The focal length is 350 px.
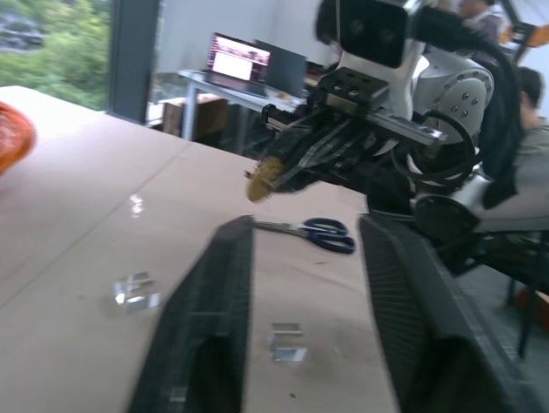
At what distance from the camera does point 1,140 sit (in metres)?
0.395

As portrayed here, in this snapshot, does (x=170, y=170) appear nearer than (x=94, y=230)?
No

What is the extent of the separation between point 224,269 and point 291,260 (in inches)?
14.48

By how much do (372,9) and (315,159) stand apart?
0.281 ft

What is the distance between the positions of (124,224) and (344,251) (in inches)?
11.38

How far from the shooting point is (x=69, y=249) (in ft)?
1.137

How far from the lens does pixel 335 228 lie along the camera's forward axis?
53.6 centimetres

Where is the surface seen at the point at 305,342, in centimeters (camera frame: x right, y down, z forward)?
(3.0, 12.9, 32.3)

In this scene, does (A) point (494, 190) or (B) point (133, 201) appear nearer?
(A) point (494, 190)

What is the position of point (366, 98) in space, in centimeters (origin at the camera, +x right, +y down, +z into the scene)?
(5.2, -6.1, 19.4)

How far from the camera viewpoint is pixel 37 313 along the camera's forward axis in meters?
0.275

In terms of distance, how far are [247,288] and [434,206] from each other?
0.294m

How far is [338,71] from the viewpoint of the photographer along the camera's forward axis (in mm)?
215

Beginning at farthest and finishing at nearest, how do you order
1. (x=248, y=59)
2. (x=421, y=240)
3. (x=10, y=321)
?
(x=248, y=59)
(x=10, y=321)
(x=421, y=240)

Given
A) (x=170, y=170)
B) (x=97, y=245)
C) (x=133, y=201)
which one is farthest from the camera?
(x=170, y=170)

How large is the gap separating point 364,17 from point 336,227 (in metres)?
0.379

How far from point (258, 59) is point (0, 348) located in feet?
4.644

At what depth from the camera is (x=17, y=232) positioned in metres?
0.350

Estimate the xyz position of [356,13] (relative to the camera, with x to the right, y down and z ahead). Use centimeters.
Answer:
(4.5, -10.6, 18.7)

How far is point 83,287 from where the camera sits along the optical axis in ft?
1.016

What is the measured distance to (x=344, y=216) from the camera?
58.6 centimetres

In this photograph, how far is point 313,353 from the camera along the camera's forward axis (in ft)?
1.032
